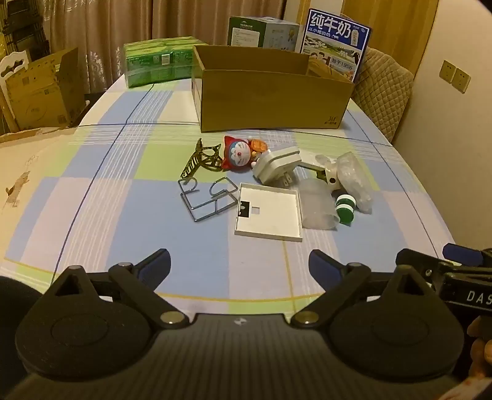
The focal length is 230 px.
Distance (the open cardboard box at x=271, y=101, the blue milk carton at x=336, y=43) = 472 mm
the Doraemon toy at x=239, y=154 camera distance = 347 mm
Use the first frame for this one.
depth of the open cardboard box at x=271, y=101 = 420 mm
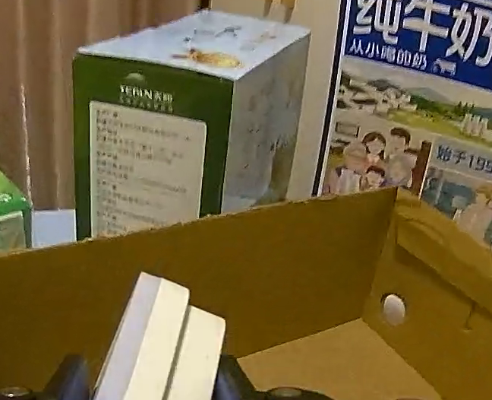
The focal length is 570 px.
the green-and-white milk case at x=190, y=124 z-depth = 391 mm
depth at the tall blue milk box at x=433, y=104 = 559 mm
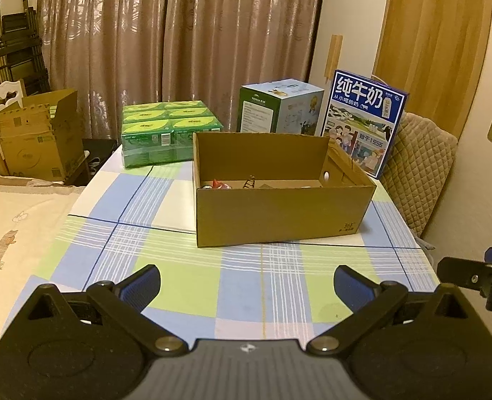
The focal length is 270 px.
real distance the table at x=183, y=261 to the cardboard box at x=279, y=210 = 188 mm
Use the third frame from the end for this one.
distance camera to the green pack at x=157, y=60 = 531 mm
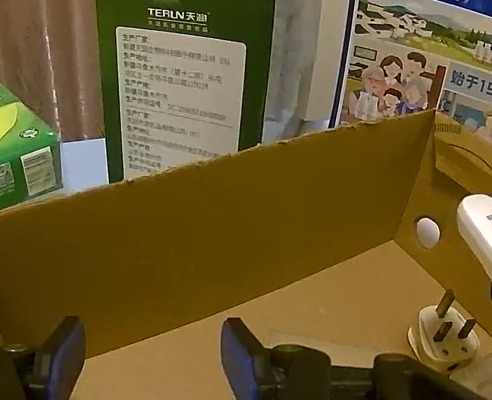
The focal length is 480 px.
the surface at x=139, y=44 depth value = 309 mm
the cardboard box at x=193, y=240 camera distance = 266 mm
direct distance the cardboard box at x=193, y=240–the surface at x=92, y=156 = 245 mm
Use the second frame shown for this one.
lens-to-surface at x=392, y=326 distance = 455 mm
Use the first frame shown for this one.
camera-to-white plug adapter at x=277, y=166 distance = 313 mm
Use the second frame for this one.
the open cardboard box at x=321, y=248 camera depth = 410 mm
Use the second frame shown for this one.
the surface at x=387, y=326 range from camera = 461 mm
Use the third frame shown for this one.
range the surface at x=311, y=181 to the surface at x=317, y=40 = 1062 mm
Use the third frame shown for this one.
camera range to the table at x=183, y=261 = 446 mm
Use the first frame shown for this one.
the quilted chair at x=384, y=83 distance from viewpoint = 764 mm
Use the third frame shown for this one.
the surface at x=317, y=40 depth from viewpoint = 1283 mm
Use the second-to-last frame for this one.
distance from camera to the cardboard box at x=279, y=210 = 453 mm
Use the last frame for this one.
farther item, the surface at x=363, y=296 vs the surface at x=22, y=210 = the surface at x=363, y=296
